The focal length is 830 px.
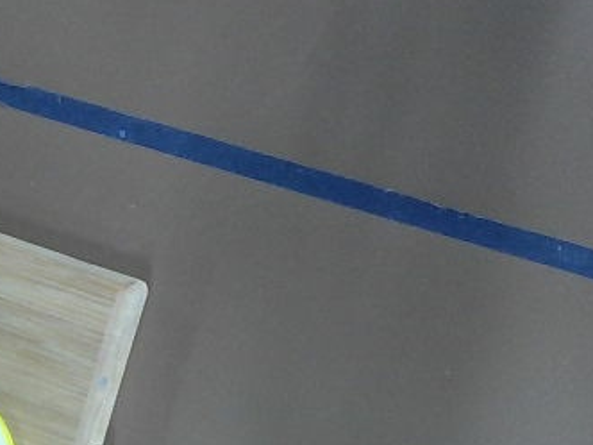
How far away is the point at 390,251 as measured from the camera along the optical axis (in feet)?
0.954

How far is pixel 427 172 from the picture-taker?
0.286 meters

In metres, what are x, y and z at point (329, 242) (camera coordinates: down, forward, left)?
(0.007, 0.296, -0.012)

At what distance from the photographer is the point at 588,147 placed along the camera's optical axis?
0.896 ft

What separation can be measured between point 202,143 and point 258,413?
0.327 ft

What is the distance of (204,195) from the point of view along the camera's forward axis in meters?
0.305

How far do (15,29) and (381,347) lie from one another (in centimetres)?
17.8

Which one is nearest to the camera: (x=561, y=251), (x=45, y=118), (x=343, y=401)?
(x=561, y=251)

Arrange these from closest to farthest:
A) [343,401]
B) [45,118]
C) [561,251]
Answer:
1. [561,251]
2. [343,401]
3. [45,118]

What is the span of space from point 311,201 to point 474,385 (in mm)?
87

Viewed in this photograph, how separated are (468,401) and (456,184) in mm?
76

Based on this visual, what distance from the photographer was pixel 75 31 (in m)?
0.314

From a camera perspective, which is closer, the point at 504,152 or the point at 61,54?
the point at 504,152

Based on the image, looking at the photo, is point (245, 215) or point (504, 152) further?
point (245, 215)

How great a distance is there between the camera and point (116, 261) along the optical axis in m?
0.314

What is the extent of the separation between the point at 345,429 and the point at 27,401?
11.1cm

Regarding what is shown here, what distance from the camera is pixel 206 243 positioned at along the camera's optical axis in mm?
306

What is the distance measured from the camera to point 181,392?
31.1 cm

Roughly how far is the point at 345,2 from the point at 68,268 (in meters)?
0.135

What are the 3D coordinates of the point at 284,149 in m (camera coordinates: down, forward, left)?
(-0.026, 0.298, 0.004)

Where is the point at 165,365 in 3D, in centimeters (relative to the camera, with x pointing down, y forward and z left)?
(5.2, 31.1, 4.7)

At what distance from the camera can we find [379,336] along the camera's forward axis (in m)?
0.293

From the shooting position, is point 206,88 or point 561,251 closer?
point 561,251
